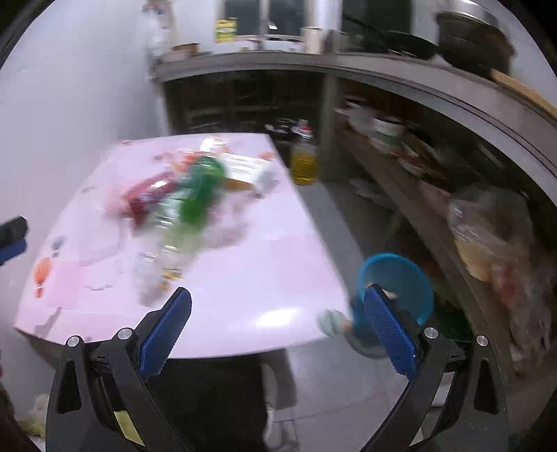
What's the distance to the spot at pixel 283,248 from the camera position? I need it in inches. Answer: About 11.1 in
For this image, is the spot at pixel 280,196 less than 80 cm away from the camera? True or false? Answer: True
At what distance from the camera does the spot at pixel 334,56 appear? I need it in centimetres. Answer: About 68.3 cm
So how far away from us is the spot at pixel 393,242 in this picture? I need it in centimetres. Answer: About 74.7 cm
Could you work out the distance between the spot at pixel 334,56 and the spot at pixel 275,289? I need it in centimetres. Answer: About 97.5 cm
